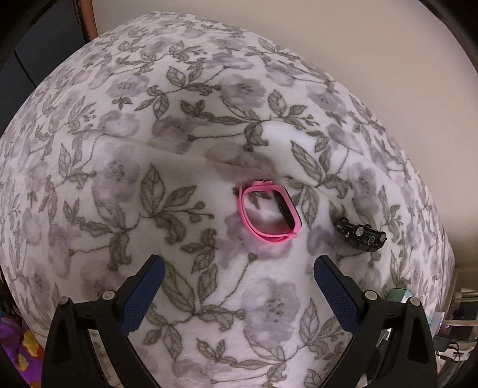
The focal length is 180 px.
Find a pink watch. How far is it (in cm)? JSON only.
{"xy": [289, 213], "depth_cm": 16.5}
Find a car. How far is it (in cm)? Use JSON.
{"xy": [362, 237], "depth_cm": 15.8}
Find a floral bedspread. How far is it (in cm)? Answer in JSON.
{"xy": [127, 158], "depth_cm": 16.0}
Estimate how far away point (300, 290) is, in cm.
16.5
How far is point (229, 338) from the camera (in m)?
0.144
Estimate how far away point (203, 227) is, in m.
0.165
